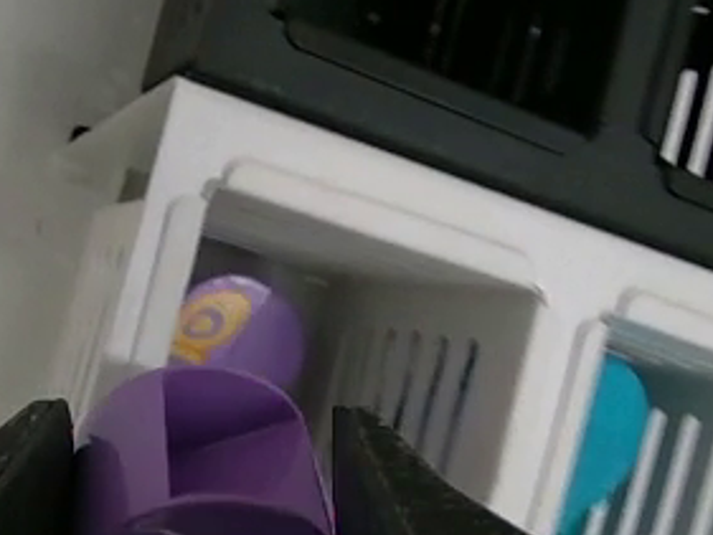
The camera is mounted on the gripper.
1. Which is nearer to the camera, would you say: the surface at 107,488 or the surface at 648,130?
surface at 107,488
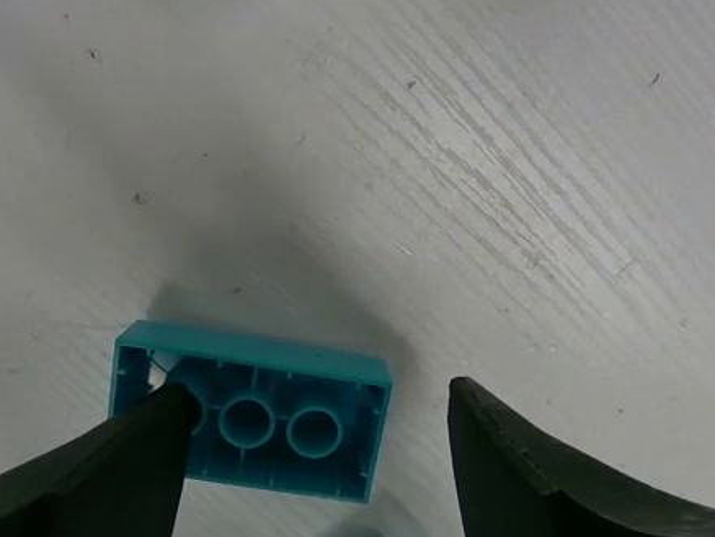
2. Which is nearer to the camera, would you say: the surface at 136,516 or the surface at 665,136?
surface at 136,516
